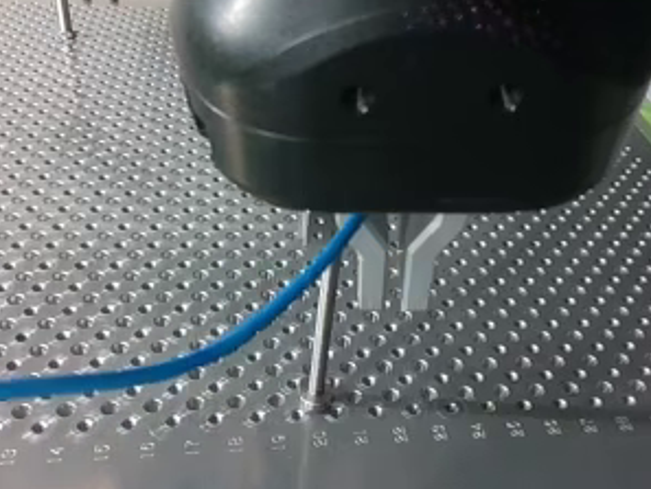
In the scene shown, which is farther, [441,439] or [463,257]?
[463,257]

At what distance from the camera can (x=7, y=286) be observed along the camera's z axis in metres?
0.387

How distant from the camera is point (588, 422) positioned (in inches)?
13.39

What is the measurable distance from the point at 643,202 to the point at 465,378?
26.3 centimetres

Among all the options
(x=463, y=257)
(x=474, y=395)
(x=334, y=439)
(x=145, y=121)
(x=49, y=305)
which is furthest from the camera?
(x=145, y=121)

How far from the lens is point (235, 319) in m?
0.382

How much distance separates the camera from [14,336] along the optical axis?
356mm

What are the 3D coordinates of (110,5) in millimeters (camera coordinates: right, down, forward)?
(-242, -269, 769)

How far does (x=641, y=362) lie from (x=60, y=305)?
1.087 ft

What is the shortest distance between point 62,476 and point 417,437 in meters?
0.163

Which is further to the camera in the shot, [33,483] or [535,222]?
[535,222]

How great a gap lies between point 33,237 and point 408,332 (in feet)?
0.794

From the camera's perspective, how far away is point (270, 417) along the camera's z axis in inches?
12.83

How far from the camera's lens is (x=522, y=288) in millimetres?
424

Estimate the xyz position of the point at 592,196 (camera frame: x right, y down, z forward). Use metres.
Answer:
(0.211, -0.038, 0.524)

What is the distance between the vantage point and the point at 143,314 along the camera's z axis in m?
0.377

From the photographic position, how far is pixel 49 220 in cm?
44.2

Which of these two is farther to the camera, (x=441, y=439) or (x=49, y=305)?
(x=49, y=305)

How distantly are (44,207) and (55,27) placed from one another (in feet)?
1.095

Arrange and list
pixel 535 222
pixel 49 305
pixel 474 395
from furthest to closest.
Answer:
pixel 535 222
pixel 49 305
pixel 474 395

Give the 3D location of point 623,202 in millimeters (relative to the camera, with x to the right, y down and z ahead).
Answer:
(234, -33, 520)

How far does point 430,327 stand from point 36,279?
0.759 feet

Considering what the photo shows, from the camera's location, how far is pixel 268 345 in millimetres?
370
